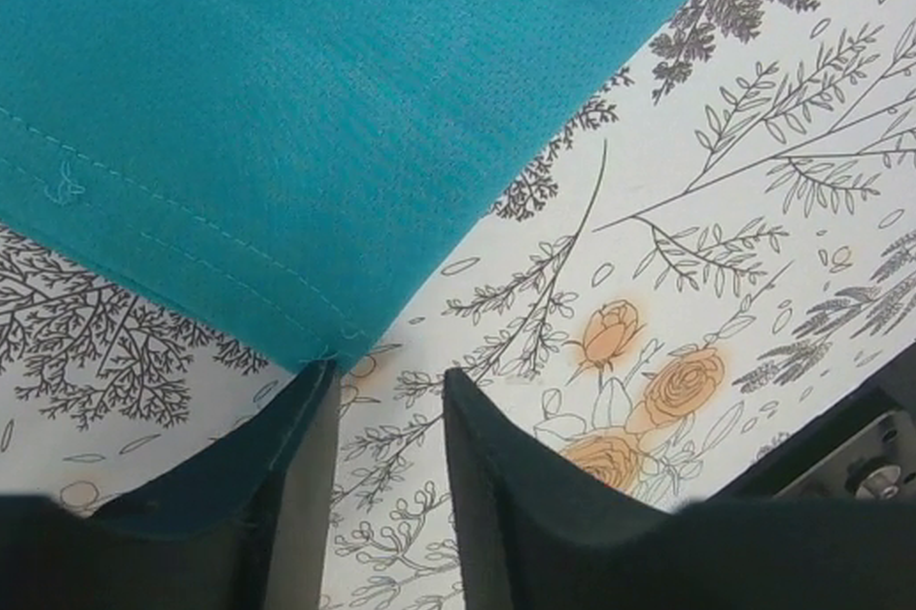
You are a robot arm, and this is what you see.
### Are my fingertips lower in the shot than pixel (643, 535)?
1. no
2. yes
1

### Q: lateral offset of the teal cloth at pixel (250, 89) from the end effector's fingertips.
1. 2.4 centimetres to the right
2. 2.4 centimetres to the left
2

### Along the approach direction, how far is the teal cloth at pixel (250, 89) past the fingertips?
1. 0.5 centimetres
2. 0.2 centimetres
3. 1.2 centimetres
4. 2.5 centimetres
4

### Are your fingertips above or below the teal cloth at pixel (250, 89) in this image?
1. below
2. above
1

